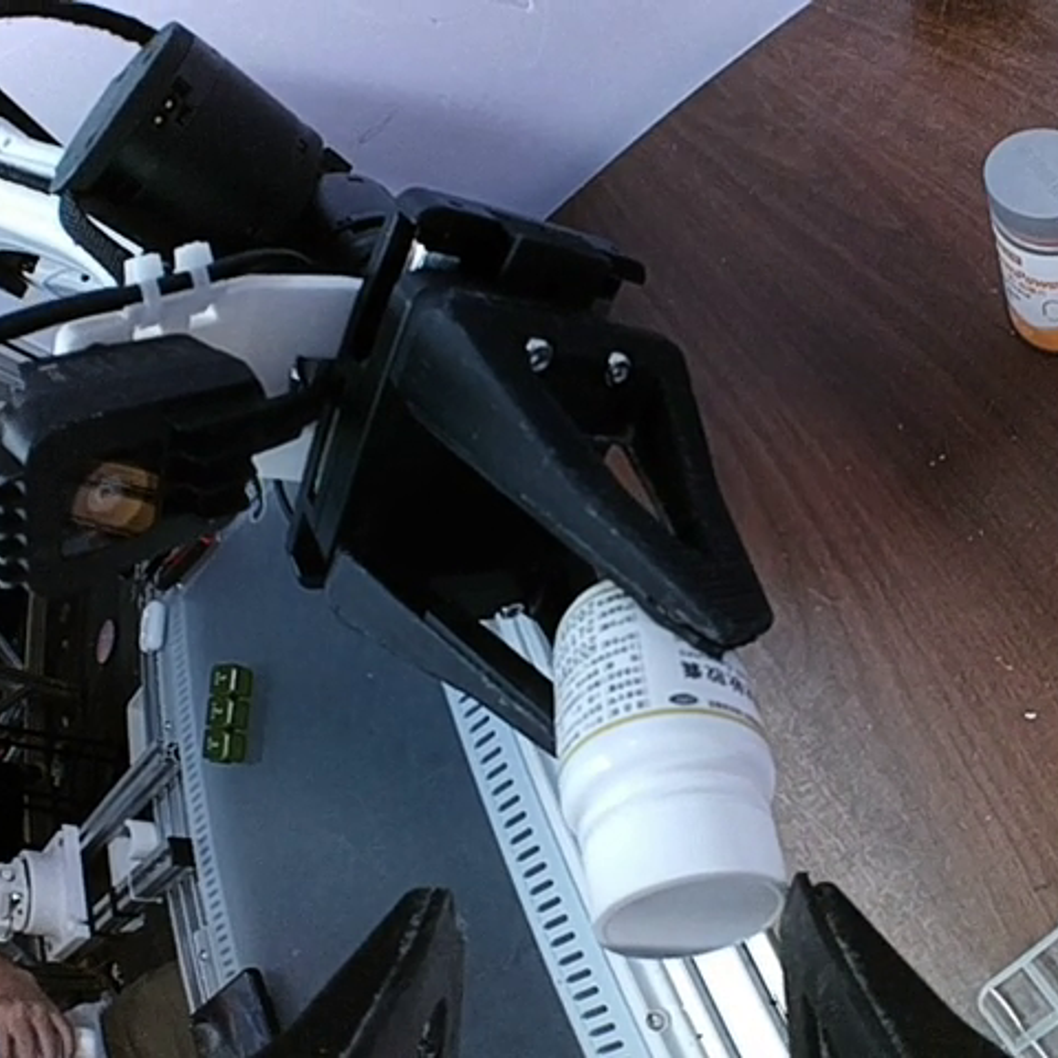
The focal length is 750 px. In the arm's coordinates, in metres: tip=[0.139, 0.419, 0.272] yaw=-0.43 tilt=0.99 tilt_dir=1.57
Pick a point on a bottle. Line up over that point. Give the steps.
Bottle: at (1045, 181)
Going straight down, the gripper lands at: (620, 924)
Error right in the image ≈ 0.119 m
Error up in the image ≈ 0.234 m
Image right, in the arm's axes = (cos(yaw), sin(yaw)) = (cos(-0.43), sin(-0.43)) = (0.909, -0.417)
Image up, in the arm's axes = (-sin(yaw), cos(yaw)) = (0.417, 0.909)
Move = error right × image right + error up × image up = 0.119 × (0.909, -0.417) + 0.234 × (0.417, 0.909) = (0.206, 0.163) m
Goal = tip + move = (0.139, 0.419) + (0.206, 0.163) = (0.345, 0.582) m
Length of the move = √(0.206² + 0.163²) = 0.263 m
Lined up before the move (within 0.02 m)? 0.263 ≥ 0.02, so no
